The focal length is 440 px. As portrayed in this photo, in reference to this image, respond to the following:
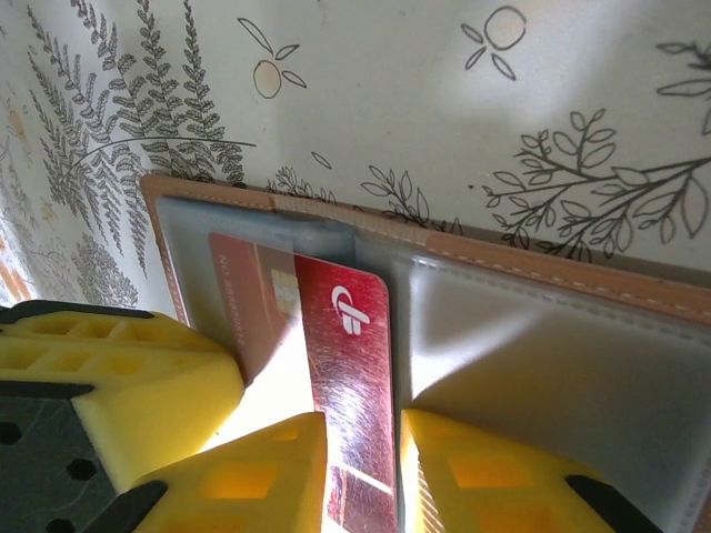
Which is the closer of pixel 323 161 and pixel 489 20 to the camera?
pixel 489 20

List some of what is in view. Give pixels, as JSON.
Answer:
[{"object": "clear sleeve", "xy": [522, 344]}]

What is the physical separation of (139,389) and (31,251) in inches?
9.46

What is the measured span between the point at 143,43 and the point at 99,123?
0.05 m

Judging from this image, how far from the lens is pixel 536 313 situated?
70mm

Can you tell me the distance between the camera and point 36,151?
0.20 m

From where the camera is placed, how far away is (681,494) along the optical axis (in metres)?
0.07

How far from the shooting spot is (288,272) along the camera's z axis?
0.324 feet

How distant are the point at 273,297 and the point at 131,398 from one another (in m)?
0.04

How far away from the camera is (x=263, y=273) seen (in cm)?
10.5

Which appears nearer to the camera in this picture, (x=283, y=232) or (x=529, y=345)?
(x=529, y=345)

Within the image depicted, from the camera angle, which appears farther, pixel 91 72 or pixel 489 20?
pixel 91 72

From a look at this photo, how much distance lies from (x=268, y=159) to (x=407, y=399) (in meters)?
0.06

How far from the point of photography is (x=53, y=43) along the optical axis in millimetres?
150

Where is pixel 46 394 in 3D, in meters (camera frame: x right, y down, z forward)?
(-0.068, 0.028, 0.093)

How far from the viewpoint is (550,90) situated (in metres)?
0.06

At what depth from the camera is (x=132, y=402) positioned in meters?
0.10

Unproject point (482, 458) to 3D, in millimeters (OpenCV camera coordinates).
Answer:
(20, 31, 70)
